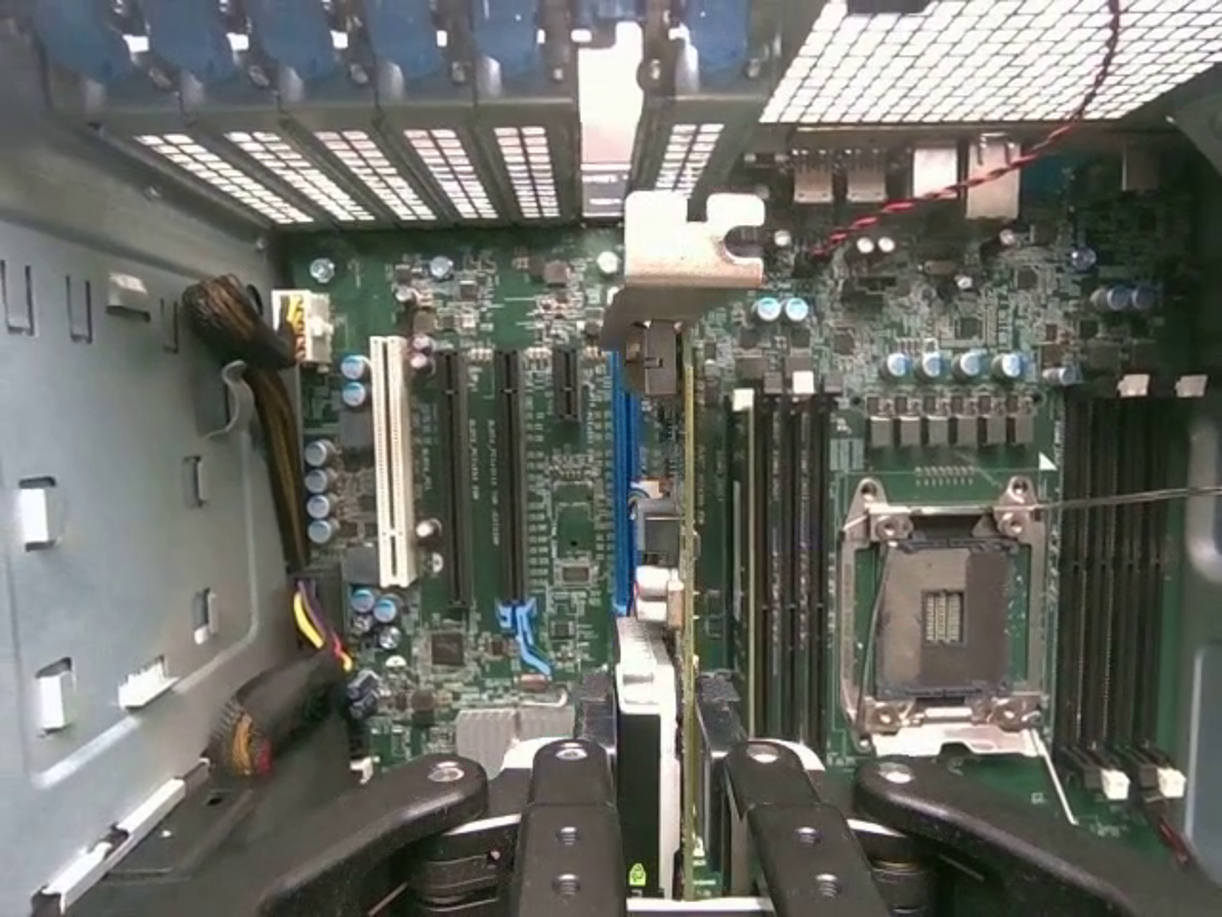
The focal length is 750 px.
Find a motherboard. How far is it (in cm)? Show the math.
Pixel: (909, 415)
Edge pixels: (308, 475), (1172, 505)
Apparent size = √((1172 - 308)² + (505 - 475)²) = 865 px
Real size ≈ 31.2 cm
Distance from the camera = focal length · real size / apparent size = 750 · 31.2 / 865 = 27.1 cm
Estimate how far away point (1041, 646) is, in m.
0.279
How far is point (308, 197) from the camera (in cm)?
22.2
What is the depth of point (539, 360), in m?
0.267
